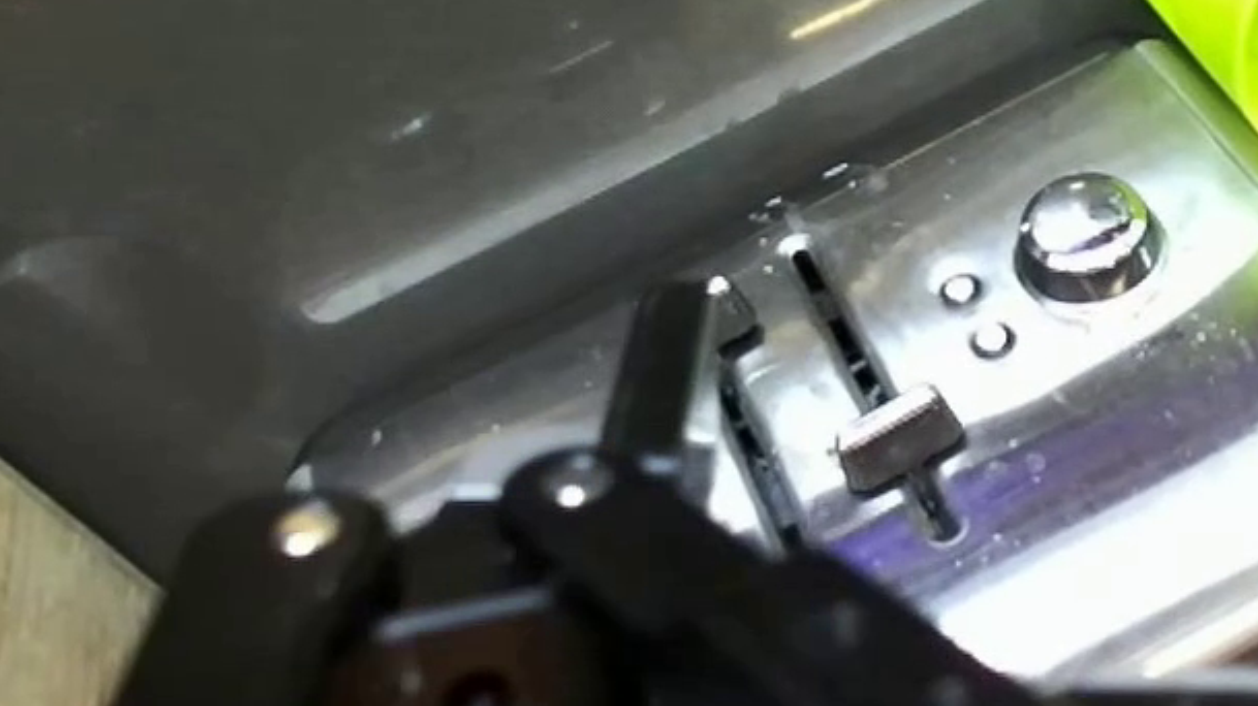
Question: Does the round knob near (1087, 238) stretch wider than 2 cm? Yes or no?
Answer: Yes.

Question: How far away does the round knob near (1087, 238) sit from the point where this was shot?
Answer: 38.0 cm.

